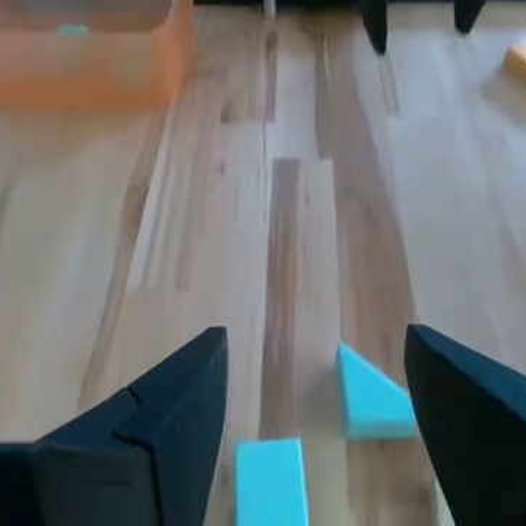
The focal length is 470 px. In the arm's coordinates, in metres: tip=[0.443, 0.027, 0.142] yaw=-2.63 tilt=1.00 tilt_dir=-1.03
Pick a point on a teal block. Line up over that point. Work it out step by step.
Teal block: at (271, 479)
Where the gripper would land: (310, 486)
Error right in the picture ≈ -0.017 m
Error up in the picture ≈ -0.004 m
Picture right, in the arm's axes = (cos(yaw), sin(yaw)) = (cos(-2.63), sin(-2.63)) = (-0.872, -0.490)
Picture up, in the arm's axes = (-sin(yaw), cos(yaw)) = (0.490, -0.872)
Move = error right × picture right + error up × picture up = -0.017 × (-0.872, -0.490) + (-0.004) × (0.490, -0.872) = (0.013, 0.012) m
Goal = tip + move = (0.443, 0.027) + (0.013, 0.012) = (0.456, 0.039) m
Distance to move = √(0.013² + 0.012²) = 0.018 m
Lined up before moving (within 0.02 m)? 0.018 < 0.02, so yes
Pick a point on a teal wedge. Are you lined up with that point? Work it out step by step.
Teal wedge: at (373, 395)
Where the gripper would land: (310, 486)
Error right in the picture ≈ 0.030 m
Error up in the picture ≈ 0.033 m
Picture right, in the arm's axes = (cos(yaw), sin(yaw)) = (cos(-2.63), sin(-2.63)) = (-0.872, -0.490)
Picture up, in the arm's axes = (-sin(yaw), cos(yaw)) = (0.490, -0.872)
Move = error right × picture right + error up × picture up = 0.030 × (-0.872, -0.490) + 0.033 × (0.490, -0.872) = (-0.010, -0.043) m
Goal = tip + move = (0.443, 0.027) + (-0.010, -0.043) = (0.433, -0.016) m
Distance to move = √((-0.010)² + (-0.043)²) = 0.044 m
Lined up (within 0.02 m)? 0.044 ≥ 0.02, so no
